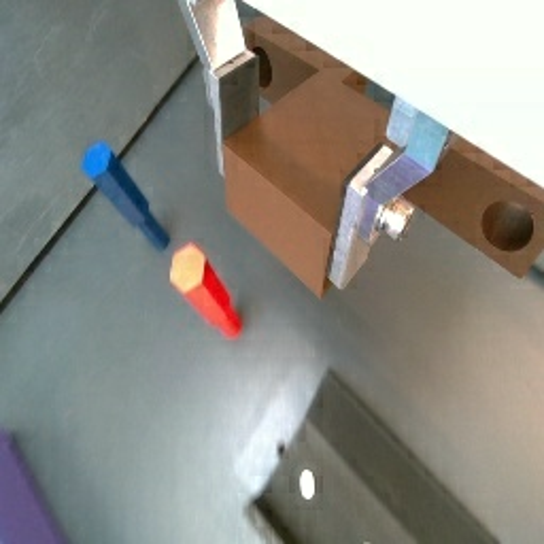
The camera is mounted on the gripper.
In this image, the depth of the point at (171,96) is roughly 0.368 meters.
Of the point at (209,292) and the point at (292,402), the more remote from the camera is the point at (292,402).
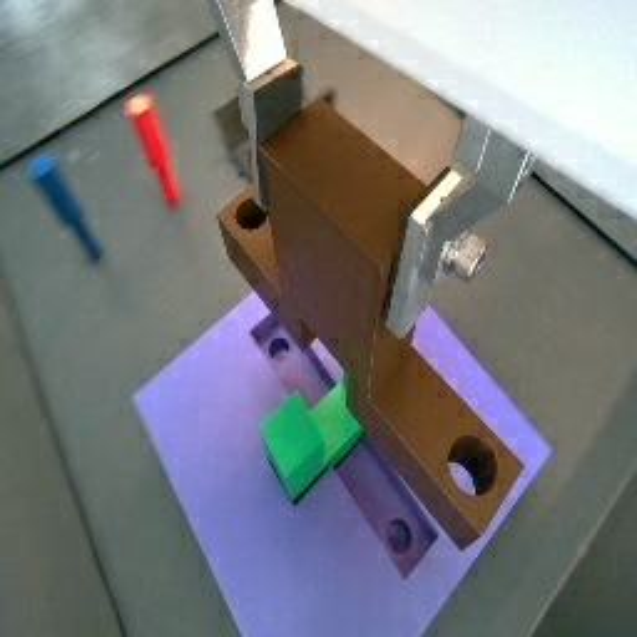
In this image, the depth of the point at (523,135) is roughly 0.066 meters.
Of the point at (138,496) and the point at (38,269), the more remote from the camera is the point at (38,269).
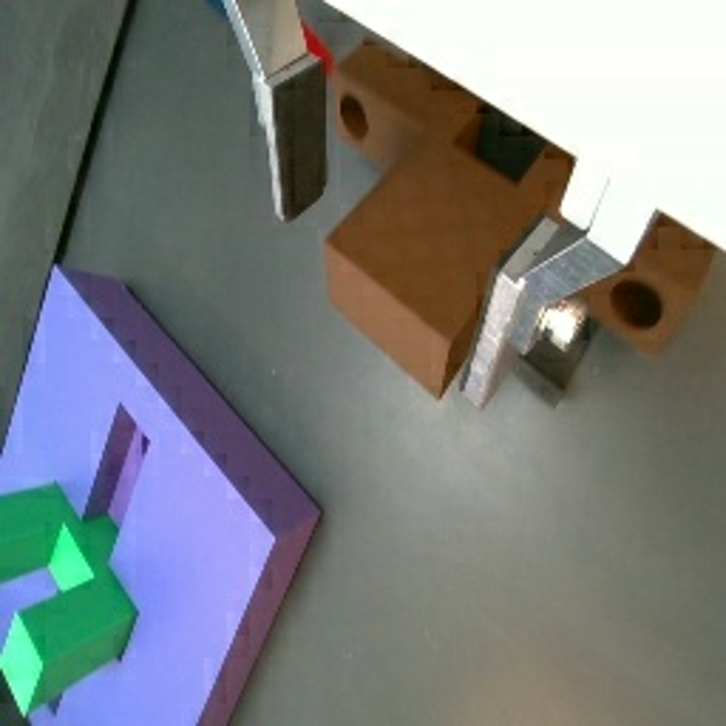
In this image, the depth of the point at (639,699) is roughly 0.211 meters.
Of the point at (534,701) and the point at (577,191), the more remote from the camera is the point at (534,701).
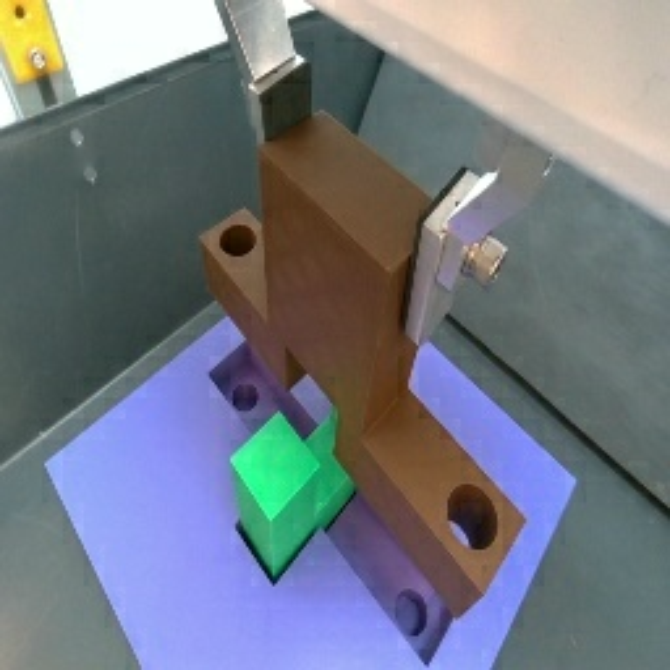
In this image, the depth of the point at (189,92) is roughly 0.307 meters.
Of the point at (650,297) and the point at (469,482), the more remote from the camera is the point at (650,297).
